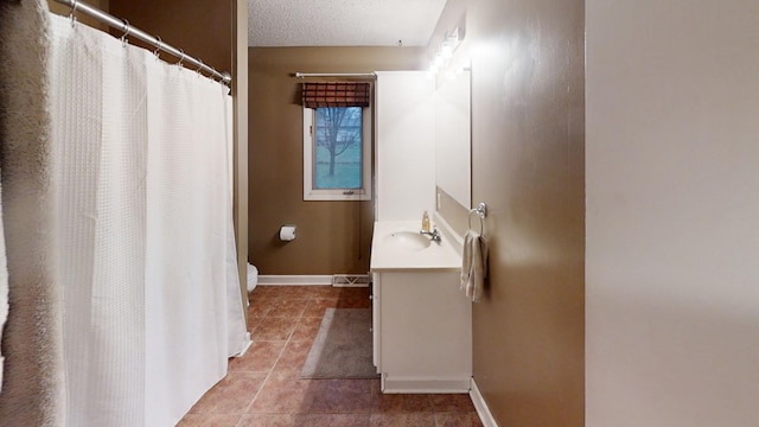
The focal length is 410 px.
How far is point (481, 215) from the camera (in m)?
1.902
